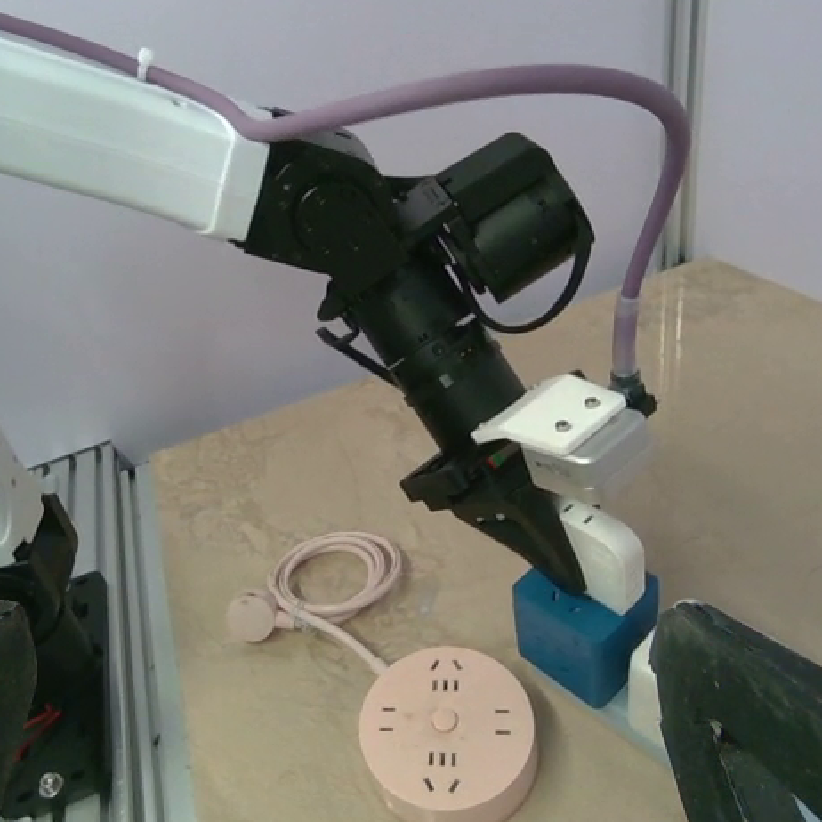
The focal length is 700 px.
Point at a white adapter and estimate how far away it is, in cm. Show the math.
Pixel: (449, 746)
Opposite edges: (360, 738), (534, 738)
Span in the image = 534 − 360 = 174 px
Real span ≈ 9.7 cm
Depth = focal length × real span / span in the image = 700 × 9.7 / 174 = 39.0 cm
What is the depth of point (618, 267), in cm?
87.8
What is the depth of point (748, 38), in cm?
68.1
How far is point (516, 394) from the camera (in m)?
0.357
